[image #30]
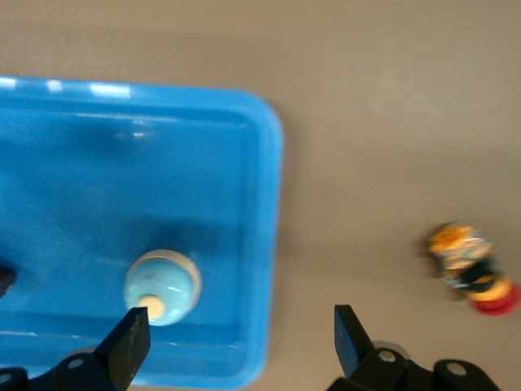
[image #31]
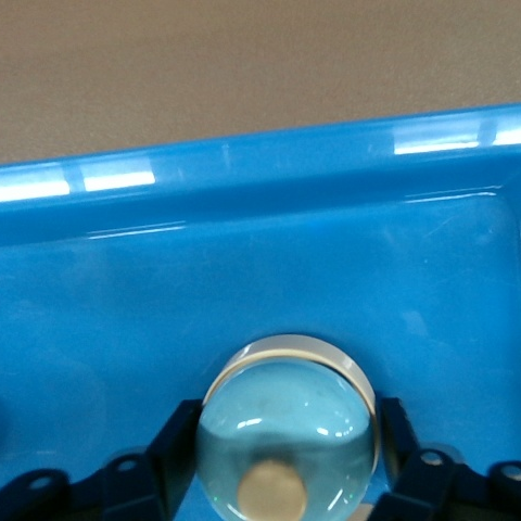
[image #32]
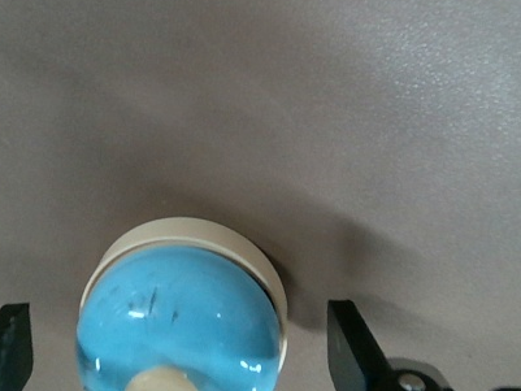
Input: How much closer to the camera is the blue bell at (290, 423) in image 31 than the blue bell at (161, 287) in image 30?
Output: 13.5 cm
